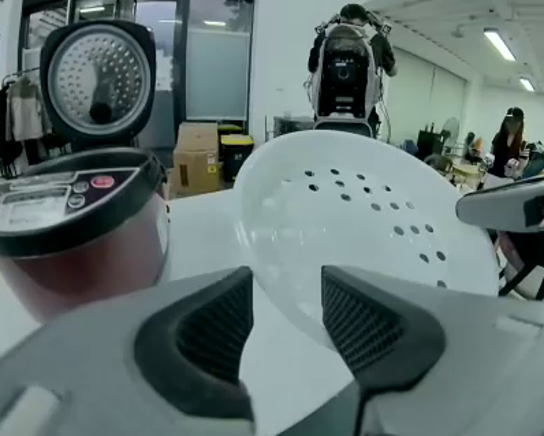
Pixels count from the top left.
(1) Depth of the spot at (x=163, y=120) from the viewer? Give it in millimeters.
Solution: 2437 millimeters
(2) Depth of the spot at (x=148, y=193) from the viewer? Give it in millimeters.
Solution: 240 millimeters
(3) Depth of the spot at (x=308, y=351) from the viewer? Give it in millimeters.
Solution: 269 millimeters
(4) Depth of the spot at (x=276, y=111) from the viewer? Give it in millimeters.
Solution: 2525 millimeters
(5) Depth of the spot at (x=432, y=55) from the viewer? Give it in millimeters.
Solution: 2588 millimeters
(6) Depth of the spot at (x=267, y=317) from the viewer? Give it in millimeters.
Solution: 313 millimeters
